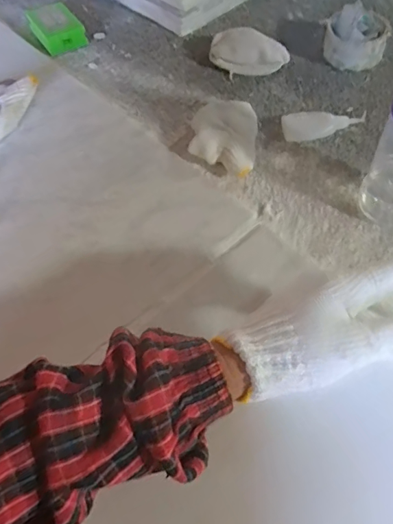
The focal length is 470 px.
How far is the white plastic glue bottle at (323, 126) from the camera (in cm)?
58.3
